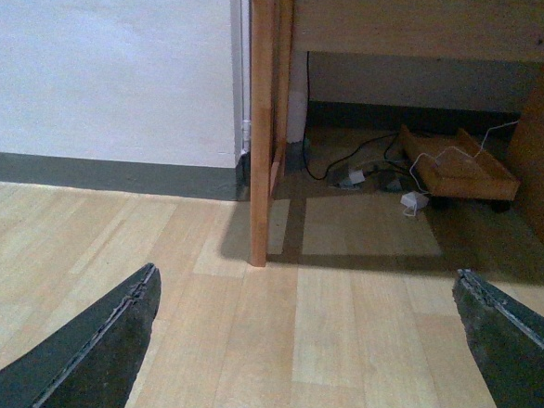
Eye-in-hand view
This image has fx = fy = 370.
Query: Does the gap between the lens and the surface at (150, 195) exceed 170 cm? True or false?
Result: False.
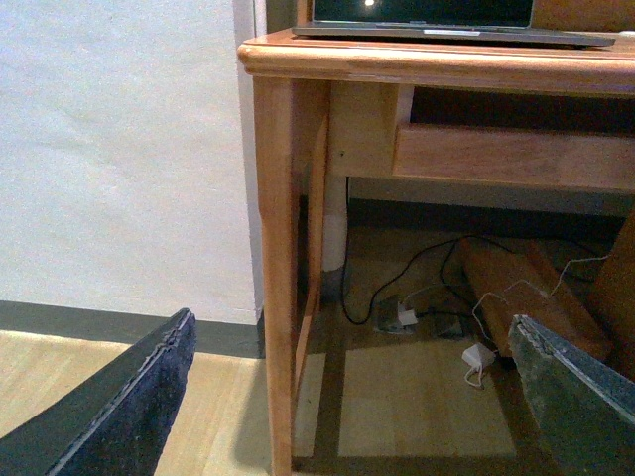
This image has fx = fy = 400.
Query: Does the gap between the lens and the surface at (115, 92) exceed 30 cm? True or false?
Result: True.
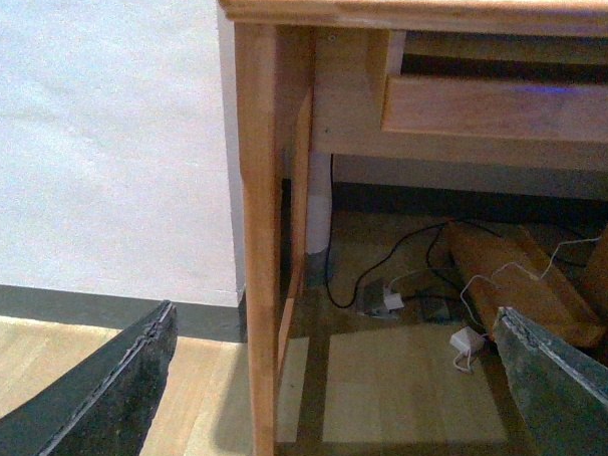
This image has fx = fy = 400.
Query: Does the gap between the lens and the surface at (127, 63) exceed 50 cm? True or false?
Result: True.
